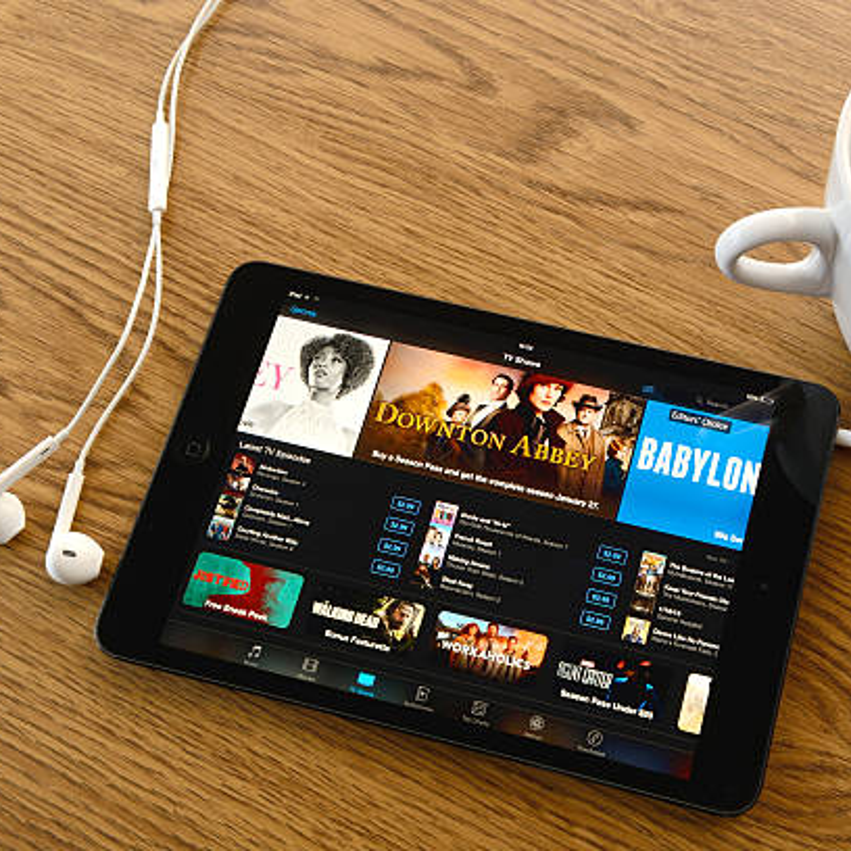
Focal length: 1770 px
**So which is larger, the earbud at x=71, y=545 or else the black tablet at x=484, y=532?**
Larger one: the black tablet.

**Measure the width of the black tablet at x=484, y=532 from the image. Report lengths in centimetres.**
I'd say 12.6 cm.

**Find the true width of the earbud at x=71, y=545. Report lengths in centimetres.**
Something like 1.4 cm.

